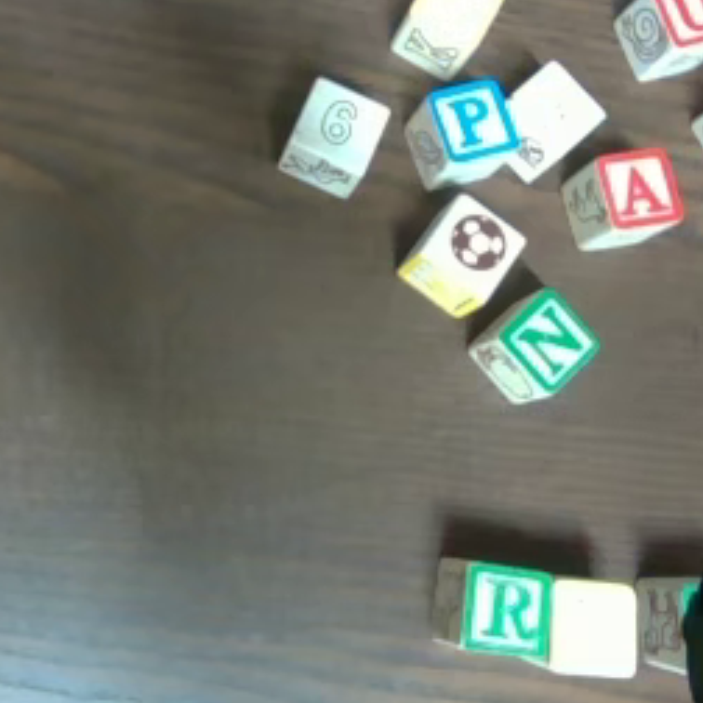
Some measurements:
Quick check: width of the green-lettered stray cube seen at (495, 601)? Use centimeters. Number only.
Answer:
2.7
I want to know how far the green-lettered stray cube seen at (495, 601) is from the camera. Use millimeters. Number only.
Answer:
299
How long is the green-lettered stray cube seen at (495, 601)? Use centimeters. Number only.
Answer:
3.9
